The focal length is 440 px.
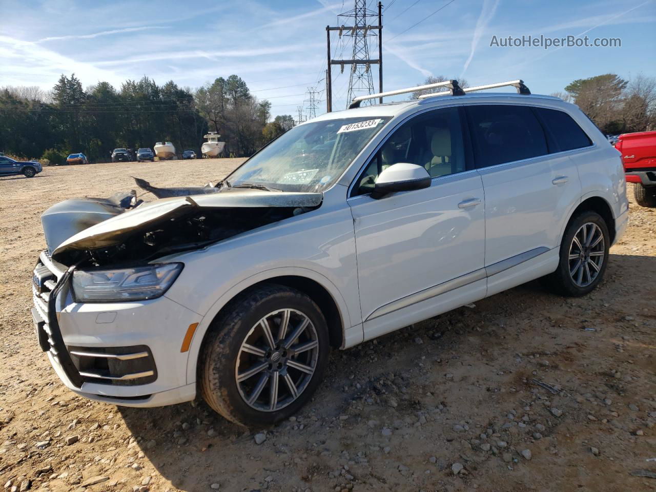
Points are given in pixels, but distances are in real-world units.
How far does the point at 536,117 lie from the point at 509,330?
1.98m

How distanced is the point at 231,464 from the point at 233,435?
0.84 ft

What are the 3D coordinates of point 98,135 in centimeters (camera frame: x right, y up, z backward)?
(-3488, 1688, -6681)

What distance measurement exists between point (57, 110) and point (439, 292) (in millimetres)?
74321

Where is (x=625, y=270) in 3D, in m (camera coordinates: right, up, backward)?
(3.43, -0.29, -5.07)

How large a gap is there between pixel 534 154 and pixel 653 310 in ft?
5.94

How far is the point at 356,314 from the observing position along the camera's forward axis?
2.88 metres

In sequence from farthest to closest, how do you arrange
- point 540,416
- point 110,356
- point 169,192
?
point 169,192
point 540,416
point 110,356

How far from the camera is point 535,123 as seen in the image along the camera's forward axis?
404 cm

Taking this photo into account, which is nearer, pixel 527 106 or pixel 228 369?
pixel 228 369

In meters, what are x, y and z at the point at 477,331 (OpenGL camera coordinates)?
(1.31, -0.75, -3.85)

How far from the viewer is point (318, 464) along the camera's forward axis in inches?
94.8

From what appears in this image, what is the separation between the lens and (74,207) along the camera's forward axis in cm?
328

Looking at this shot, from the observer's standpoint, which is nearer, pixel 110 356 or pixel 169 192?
pixel 110 356

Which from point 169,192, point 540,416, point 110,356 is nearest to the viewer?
point 110,356

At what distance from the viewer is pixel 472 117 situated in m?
3.62

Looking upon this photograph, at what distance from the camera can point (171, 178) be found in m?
21.1

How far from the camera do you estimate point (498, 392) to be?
2941mm

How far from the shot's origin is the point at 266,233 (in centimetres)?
254

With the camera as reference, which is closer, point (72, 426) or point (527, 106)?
point (72, 426)

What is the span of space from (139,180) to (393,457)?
3.12 meters

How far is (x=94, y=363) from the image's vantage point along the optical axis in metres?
2.38

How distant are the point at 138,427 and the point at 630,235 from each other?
7025mm
